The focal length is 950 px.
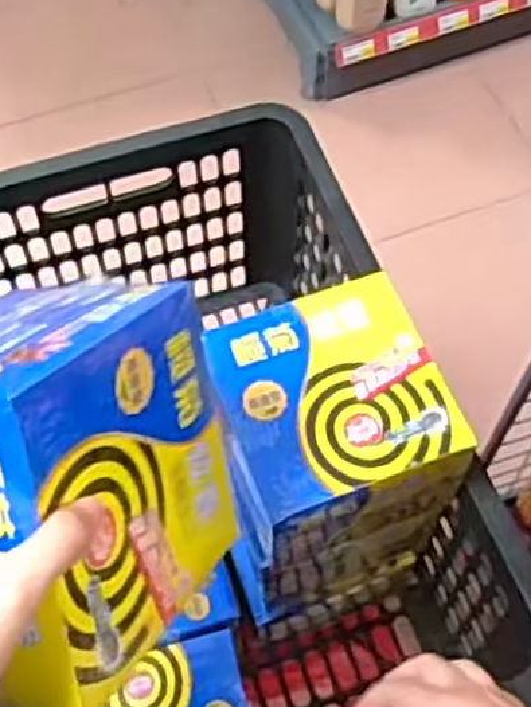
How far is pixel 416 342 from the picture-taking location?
59.9cm

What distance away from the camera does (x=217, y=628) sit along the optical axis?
69.5 centimetres

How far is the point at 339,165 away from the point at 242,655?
102.3cm

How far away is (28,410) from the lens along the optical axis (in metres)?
0.335

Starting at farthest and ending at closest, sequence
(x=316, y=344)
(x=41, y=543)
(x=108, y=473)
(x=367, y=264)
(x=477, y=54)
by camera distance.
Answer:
(x=477, y=54) > (x=367, y=264) > (x=316, y=344) > (x=108, y=473) > (x=41, y=543)

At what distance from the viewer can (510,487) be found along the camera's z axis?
3.700 feet

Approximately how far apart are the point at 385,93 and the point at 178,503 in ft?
4.526

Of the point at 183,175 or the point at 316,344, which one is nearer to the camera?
the point at 316,344

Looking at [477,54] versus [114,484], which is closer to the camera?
[114,484]

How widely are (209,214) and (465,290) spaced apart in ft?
2.572

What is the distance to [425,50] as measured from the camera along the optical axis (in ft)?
5.438

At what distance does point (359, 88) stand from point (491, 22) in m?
0.273

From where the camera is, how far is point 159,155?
789mm

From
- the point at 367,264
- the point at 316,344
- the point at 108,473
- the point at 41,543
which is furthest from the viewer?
the point at 367,264

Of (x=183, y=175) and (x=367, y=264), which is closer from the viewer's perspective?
(x=367, y=264)

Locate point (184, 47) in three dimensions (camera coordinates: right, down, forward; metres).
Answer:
(-0.160, -0.603, 1.814)

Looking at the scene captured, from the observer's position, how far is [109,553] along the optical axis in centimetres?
38.3

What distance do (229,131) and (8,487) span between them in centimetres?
51.4

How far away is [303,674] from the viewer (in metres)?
0.810

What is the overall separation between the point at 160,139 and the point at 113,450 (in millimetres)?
455

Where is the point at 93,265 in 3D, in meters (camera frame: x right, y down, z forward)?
(-0.157, -0.081, 0.860)

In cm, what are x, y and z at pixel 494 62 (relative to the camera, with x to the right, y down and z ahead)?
(41.7, -53.1, 167.8)

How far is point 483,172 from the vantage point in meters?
1.593
